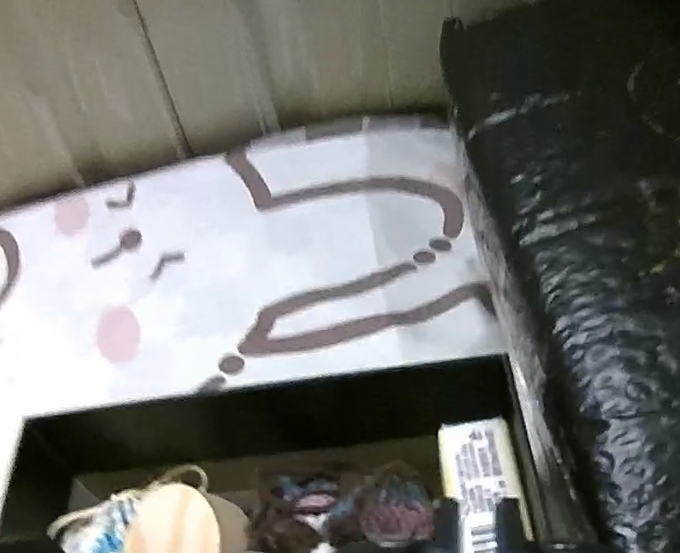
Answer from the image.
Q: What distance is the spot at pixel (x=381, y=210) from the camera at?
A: Approx. 38.8 cm
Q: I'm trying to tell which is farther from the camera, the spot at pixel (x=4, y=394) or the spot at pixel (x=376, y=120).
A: The spot at pixel (x=376, y=120)
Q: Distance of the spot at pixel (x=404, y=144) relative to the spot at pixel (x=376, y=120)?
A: Approx. 3.5 cm
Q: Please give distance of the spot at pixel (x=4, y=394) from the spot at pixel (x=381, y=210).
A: Approx. 25.0 cm
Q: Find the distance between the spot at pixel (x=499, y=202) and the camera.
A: Approx. 27.7 cm
